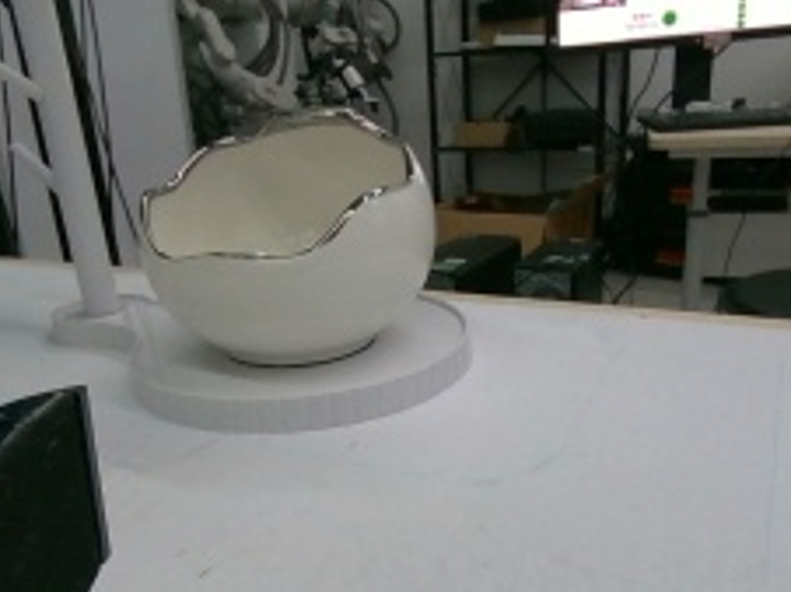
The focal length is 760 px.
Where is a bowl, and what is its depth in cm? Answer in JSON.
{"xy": [285, 225], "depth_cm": 39.5}
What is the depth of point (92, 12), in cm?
207.2
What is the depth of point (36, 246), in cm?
187.2
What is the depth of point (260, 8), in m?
2.972
